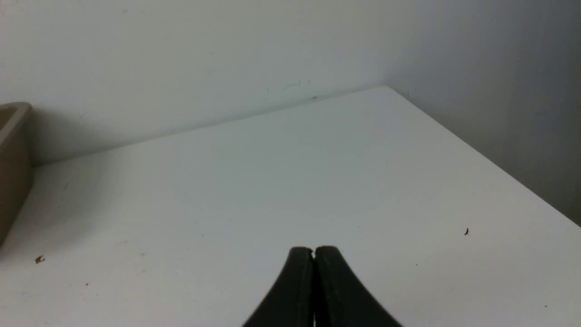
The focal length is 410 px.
estimated depth of the point at (316, 92): 59.7 centimetres
deeper of the point at (247, 294) and the point at (322, 176): the point at (322, 176)
depth reading for the point at (496, 161): 75.9 centimetres
camera-nearest of the point at (366, 38) and the point at (321, 206): the point at (321, 206)
the point at (447, 89) depth from viewpoint: 65.1 centimetres
estimated 3D distance, the point at (321, 206) to the point at (322, 176): 5.1 centimetres
